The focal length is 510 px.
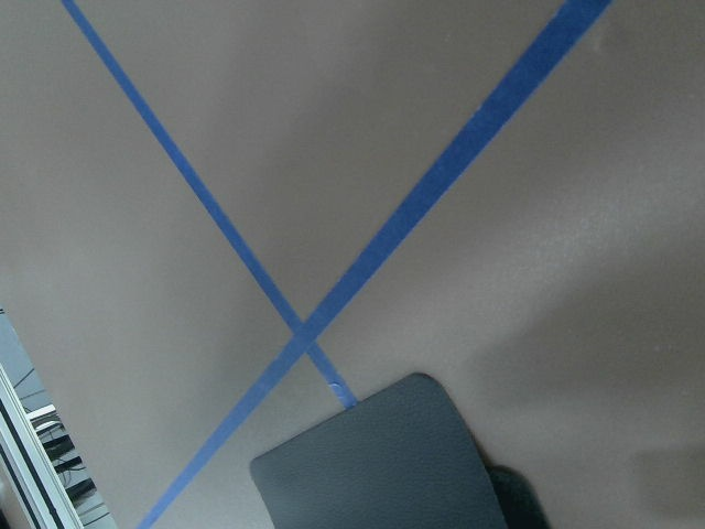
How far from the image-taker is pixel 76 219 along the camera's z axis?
1.240 ft

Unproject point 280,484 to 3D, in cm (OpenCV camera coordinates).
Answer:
(-4.0, 12.3, 28.3)

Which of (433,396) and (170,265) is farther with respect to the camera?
(170,265)

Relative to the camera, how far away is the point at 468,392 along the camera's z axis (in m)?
0.191

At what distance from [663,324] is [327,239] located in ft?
0.413

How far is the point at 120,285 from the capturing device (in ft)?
1.171

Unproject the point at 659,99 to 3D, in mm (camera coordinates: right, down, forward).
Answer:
(79, -42, 131)

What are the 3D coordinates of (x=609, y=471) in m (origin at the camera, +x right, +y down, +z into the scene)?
(0.083, 0.067, 0.163)

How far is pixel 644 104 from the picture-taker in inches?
5.22

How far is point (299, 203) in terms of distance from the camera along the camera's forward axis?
222 millimetres

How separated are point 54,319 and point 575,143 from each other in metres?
0.472

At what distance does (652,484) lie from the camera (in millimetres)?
155

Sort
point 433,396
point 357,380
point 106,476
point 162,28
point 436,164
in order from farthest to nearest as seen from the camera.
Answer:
point 106,476 → point 162,28 → point 357,380 → point 433,396 → point 436,164

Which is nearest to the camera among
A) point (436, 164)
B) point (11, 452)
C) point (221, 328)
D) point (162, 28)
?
point (436, 164)

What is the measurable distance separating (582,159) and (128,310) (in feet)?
1.036

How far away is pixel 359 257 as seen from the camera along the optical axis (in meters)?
0.207

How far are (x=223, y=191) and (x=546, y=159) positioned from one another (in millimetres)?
161

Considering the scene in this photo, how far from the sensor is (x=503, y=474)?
0.621 ft

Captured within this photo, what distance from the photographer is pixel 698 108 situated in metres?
0.126

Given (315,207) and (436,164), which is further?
(315,207)

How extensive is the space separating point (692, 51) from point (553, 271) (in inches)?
2.68

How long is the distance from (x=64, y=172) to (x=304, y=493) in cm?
28.4

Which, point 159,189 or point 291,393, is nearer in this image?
point 291,393
